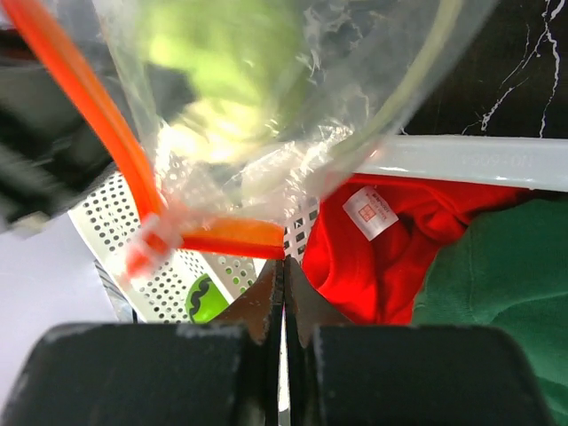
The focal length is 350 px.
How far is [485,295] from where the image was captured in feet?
0.423

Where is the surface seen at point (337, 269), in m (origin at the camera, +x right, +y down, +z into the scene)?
(0.026, 0.027, 0.178)

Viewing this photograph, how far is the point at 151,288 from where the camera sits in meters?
0.494

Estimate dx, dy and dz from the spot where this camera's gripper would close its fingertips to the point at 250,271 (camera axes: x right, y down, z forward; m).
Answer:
(-0.034, 0.034, 0.191)

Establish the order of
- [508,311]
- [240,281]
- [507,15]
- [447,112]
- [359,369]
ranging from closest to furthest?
1. [359,369]
2. [508,311]
3. [507,15]
4. [447,112]
5. [240,281]

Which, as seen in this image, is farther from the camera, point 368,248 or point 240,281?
point 240,281

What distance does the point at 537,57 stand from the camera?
18.1 cm

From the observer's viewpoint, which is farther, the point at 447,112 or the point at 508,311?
the point at 447,112

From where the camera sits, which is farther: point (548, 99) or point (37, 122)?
point (548, 99)

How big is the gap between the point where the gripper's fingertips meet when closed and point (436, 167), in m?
0.072

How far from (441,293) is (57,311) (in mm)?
837

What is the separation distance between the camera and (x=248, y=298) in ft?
0.319

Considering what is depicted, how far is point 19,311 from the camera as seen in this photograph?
0.677m

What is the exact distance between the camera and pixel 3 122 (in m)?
0.138

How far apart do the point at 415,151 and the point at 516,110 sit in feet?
0.358

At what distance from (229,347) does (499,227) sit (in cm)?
14.1

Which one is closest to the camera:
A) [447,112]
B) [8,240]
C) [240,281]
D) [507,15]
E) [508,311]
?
[508,311]

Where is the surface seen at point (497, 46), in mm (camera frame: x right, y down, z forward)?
(115, -94, 189)

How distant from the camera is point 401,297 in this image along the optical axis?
0.654ft

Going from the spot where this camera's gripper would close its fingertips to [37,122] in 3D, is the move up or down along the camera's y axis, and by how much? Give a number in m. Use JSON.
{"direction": "up", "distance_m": 0.059}

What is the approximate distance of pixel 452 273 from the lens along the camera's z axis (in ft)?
0.484

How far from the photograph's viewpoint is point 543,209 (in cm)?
13.5

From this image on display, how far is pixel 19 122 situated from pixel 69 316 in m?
0.776

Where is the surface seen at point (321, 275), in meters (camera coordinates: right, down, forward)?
(0.021, 0.036, 0.212)

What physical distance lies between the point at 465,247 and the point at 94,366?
153 millimetres

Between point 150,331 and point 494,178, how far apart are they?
0.125 meters

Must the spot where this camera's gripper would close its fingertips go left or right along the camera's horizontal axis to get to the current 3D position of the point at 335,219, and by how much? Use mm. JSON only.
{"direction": "right", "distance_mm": 27}
